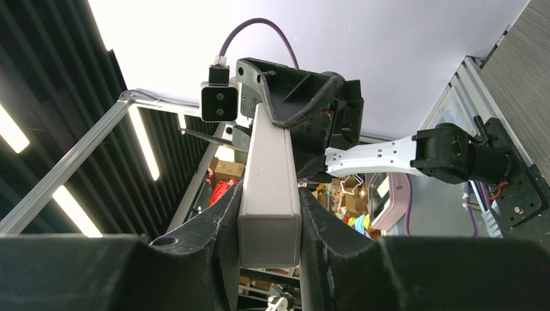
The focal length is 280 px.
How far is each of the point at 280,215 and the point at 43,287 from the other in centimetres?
8.1

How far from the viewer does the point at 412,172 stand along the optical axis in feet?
1.592

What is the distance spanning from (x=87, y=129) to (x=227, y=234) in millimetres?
2780

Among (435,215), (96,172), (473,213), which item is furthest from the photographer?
(96,172)

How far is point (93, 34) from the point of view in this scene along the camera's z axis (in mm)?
2204

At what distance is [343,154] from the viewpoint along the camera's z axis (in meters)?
0.577

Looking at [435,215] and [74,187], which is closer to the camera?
[435,215]

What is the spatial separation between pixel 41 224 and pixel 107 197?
26.36 inches

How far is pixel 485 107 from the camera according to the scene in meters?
0.555

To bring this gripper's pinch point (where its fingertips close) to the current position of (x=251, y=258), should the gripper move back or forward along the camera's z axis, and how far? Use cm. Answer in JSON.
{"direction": "back", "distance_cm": 3.5}

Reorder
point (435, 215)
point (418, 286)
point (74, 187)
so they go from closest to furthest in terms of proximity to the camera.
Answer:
point (418, 286)
point (435, 215)
point (74, 187)

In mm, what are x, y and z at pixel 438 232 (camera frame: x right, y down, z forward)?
(372, 175, 640)

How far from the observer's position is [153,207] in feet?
11.999

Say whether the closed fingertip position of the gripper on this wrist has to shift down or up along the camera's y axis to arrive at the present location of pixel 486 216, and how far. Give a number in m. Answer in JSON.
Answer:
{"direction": "down", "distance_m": 0.090}

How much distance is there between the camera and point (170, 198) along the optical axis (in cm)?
404.2

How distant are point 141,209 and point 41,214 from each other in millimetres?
1335

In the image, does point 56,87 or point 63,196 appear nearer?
point 56,87

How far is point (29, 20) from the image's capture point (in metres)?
1.748

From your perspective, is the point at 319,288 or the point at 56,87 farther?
the point at 56,87

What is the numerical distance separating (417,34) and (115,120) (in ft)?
2.745

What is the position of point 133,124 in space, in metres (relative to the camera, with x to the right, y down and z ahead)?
(-1.481, -0.335, 2.882)

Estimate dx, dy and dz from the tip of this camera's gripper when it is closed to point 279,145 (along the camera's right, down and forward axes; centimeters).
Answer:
(0.5, -2.3, 1.2)

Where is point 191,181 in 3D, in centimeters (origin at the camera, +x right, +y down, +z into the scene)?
(-133.1, 39.3, 435.7)

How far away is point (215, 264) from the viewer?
0.081 meters

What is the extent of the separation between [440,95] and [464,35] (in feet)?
0.529

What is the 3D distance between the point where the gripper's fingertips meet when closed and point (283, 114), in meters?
0.067

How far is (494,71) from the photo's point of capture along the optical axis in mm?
550
